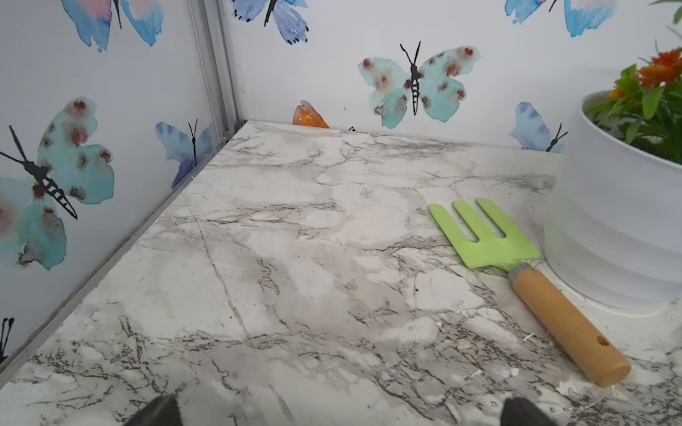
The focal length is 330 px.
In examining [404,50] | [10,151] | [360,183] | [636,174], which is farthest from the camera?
[404,50]

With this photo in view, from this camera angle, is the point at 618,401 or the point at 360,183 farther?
the point at 360,183

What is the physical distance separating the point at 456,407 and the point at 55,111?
376 millimetres

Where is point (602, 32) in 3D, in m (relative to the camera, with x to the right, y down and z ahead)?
(0.301, -0.195, 0.392)

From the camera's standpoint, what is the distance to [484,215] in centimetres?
33.2

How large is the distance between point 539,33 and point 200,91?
17.23 inches

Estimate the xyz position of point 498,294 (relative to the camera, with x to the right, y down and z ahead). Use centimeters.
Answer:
(12.3, 6.0, 26.0)

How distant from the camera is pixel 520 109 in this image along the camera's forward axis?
45.0 centimetres

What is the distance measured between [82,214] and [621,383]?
0.446 metres

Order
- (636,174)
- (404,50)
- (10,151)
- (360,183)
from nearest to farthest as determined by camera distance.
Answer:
1. (636,174)
2. (10,151)
3. (360,183)
4. (404,50)

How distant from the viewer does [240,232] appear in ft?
1.008

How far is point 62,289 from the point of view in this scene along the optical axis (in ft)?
0.961

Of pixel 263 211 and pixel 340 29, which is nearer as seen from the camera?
pixel 263 211

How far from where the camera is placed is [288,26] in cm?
44.8

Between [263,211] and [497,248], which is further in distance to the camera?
[263,211]

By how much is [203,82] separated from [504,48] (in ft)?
1.305

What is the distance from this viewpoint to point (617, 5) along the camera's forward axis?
378 millimetres

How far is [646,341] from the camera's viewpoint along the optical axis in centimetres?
23.2

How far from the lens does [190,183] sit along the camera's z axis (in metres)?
0.367

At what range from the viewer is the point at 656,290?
225mm

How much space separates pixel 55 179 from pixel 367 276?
0.281 metres

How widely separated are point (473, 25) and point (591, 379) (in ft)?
1.233

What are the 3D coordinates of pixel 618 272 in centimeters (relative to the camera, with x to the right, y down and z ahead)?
(18.8, 3.8, 22.7)
